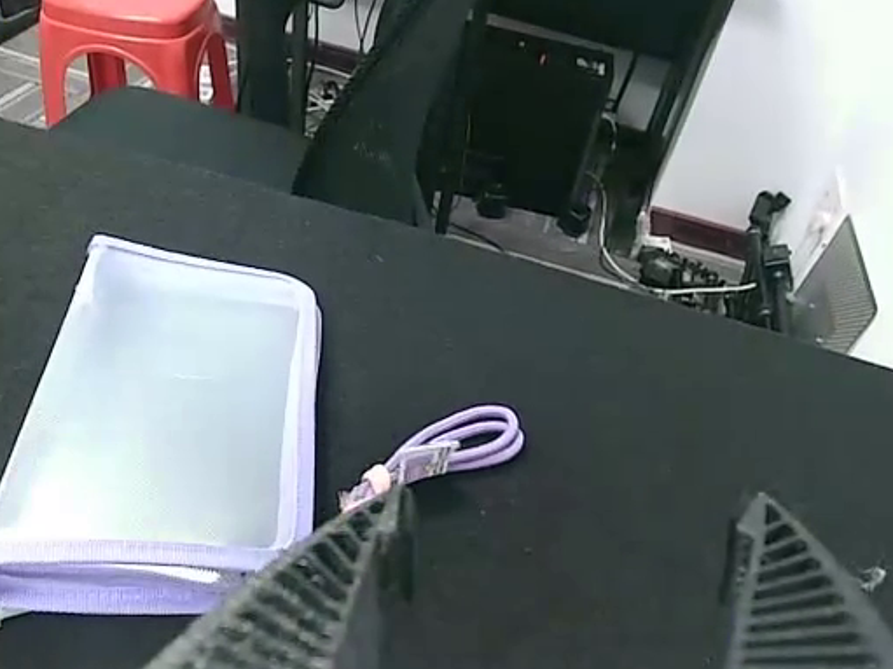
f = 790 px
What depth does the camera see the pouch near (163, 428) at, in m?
It's roughly 0.378 meters from the lens.

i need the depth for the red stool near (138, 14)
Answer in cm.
It's roughly 164.3 centimeters from the lens.

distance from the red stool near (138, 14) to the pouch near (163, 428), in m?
Roughly 1.568 meters.

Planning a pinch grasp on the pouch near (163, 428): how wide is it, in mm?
137 millimeters or so.

